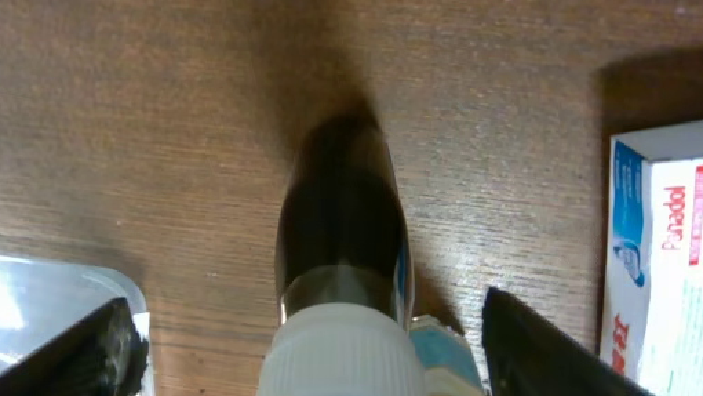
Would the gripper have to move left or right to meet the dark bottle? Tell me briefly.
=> Right, I think.
